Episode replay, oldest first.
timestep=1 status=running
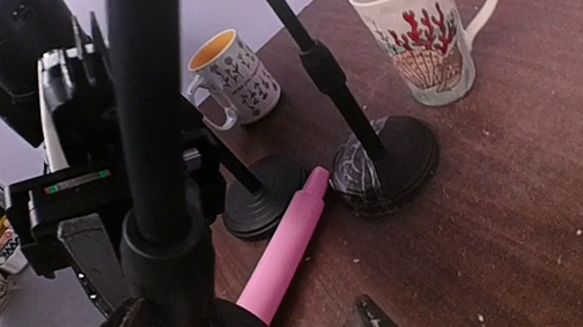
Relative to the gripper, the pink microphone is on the right.
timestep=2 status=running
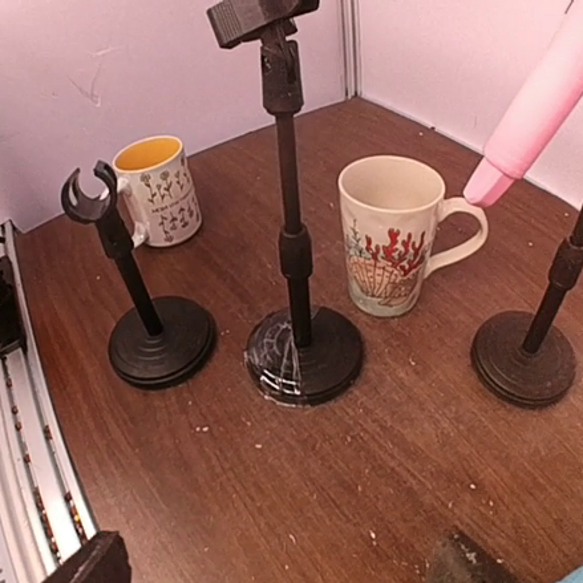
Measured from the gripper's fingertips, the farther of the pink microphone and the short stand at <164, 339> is the short stand.
